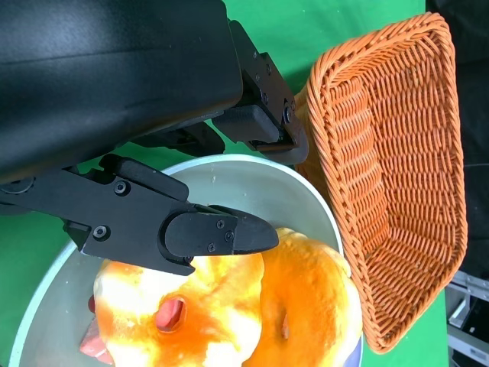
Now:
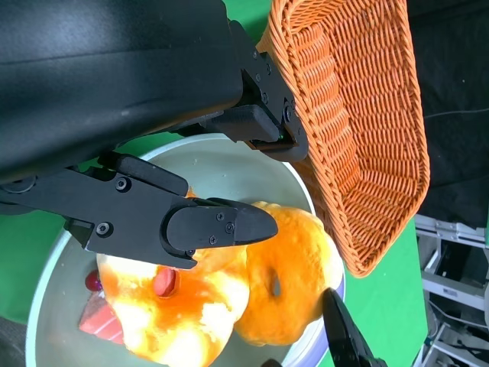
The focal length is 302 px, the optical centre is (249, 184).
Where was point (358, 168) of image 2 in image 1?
[387, 225]
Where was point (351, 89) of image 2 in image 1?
[386, 144]
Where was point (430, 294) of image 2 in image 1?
[454, 352]
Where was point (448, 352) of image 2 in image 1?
out of view
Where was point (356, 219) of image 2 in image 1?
[381, 282]
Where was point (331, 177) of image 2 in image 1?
[358, 248]
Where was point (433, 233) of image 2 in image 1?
[463, 288]
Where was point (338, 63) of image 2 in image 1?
[376, 116]
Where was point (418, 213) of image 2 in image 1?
hidden
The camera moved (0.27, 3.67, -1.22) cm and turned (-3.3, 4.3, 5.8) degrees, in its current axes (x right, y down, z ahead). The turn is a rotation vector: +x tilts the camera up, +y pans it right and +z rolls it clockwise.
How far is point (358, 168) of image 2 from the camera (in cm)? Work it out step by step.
In image 1: (387, 225)
Lens distortion: small
Corrected for the turn = (387, 225) rotated by (3.3, -4.3, -5.8) degrees = (362, 194)
Parallax in y = 194 − 168 = 26 px
Pixels from centre = 194 − 184 = 10 px
Depth = (focal length × move down − pixels from centre × move ahead) / parallax = (302 × 3.67 − 10 × (-1.22)) / 26 = (1108.34 − (-12.2)) / 26 = 1120.54 / 26 = 43.1 cm
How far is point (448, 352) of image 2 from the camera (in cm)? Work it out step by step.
In image 1: out of view, so can't triangulate
Estimated depth ≈ 268.3 cm
